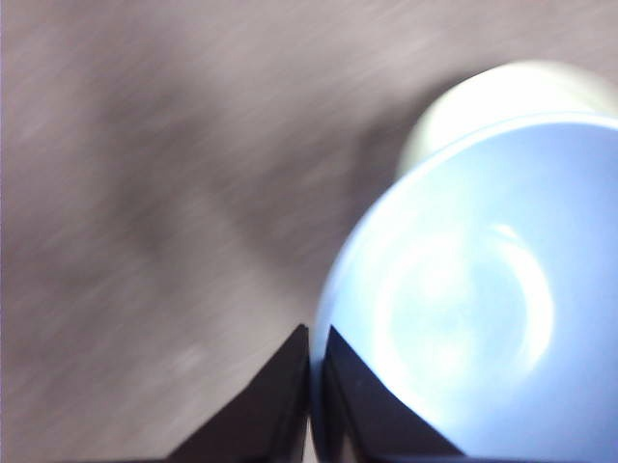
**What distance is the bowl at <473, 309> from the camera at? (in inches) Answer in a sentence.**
The bowl at <473, 309> sits 6.5 inches from the camera.

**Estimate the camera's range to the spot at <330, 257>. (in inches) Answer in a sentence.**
The camera's distance to the spot at <330, 257> comes out to 10.6 inches.

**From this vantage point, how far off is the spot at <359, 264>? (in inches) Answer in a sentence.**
The camera sees the spot at <359, 264> at a depth of 5.7 inches.

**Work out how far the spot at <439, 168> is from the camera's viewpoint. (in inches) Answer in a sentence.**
The estimated depth of the spot at <439, 168> from the camera is 5.3 inches.

